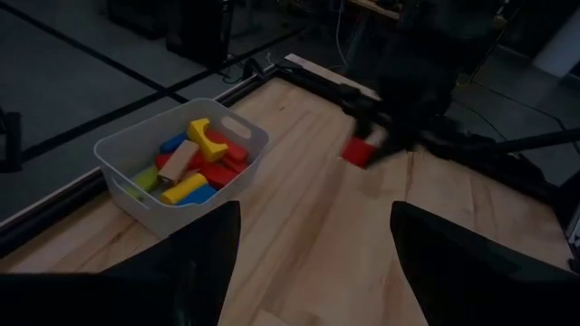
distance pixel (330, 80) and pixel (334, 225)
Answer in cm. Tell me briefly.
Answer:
~51.9cm
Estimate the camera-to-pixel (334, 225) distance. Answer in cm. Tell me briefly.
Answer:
The camera is 45.1cm from pixel (334, 225).
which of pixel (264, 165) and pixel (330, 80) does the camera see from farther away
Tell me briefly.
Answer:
It's pixel (330, 80).
